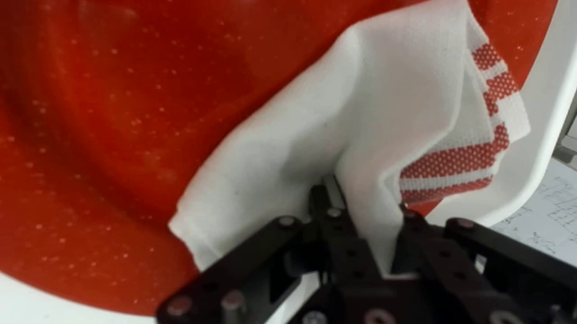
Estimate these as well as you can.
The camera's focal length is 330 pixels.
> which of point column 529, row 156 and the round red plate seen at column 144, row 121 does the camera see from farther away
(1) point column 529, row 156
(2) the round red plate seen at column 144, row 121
(1)
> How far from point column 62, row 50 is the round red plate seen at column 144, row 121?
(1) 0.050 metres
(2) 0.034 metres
(2)
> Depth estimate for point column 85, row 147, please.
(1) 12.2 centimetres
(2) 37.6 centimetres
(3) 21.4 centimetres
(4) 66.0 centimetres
(1)
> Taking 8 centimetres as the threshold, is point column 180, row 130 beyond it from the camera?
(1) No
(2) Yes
(2)
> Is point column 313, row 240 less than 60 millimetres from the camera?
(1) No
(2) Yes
(1)
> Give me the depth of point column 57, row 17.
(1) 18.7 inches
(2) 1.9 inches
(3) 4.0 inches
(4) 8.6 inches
(3)
